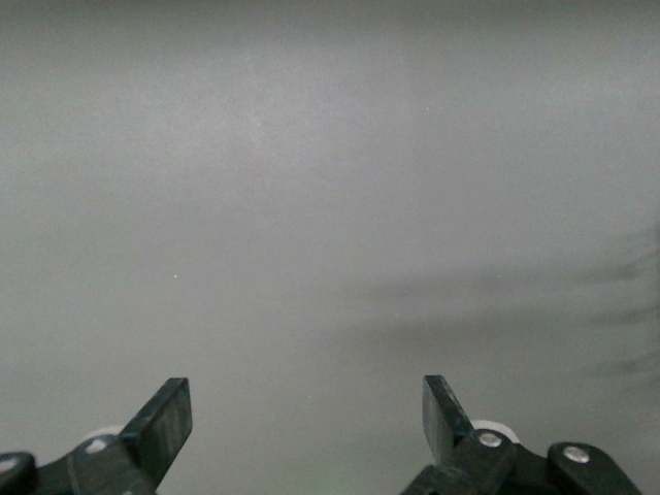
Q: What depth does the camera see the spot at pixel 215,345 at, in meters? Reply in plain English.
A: 0.60 m.
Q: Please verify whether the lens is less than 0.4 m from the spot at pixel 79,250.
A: no
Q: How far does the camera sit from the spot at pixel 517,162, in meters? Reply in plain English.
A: 0.55 m.
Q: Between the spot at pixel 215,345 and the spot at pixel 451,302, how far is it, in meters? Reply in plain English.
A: approx 0.36 m
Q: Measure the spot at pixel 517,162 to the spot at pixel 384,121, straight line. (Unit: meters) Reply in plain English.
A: Straight line: 0.19 m.
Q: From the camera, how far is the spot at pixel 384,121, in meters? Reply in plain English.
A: 0.54 m from the camera.
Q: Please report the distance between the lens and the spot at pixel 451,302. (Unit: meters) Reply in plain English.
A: Around 0.58 m.
